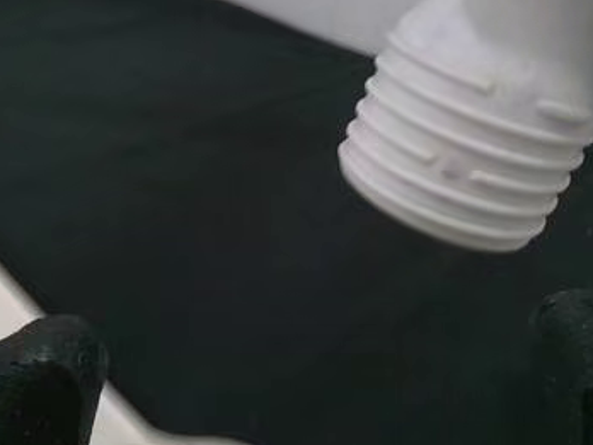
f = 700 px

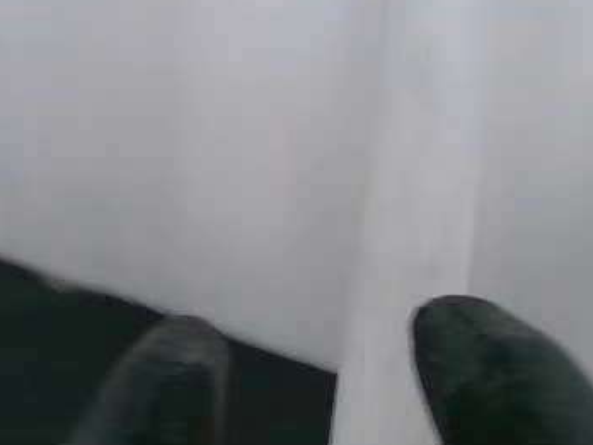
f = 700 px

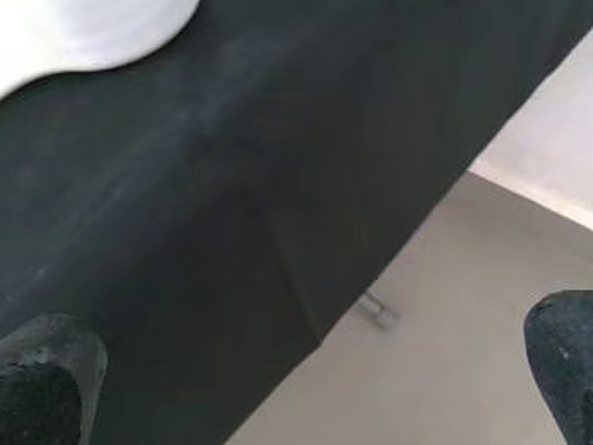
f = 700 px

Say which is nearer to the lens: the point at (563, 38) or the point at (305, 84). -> The point at (305, 84)
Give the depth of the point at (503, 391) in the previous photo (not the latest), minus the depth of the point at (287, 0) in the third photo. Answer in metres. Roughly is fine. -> -0.18 m
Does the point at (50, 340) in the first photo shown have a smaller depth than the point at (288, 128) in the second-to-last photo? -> Yep
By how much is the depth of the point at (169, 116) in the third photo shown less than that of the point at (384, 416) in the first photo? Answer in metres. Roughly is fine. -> 0.06 m
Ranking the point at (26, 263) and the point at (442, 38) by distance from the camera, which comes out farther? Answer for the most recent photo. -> The point at (442, 38)
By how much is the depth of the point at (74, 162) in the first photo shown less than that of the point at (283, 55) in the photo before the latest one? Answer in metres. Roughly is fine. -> 0.34 m
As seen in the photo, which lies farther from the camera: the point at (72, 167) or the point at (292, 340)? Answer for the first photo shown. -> The point at (72, 167)
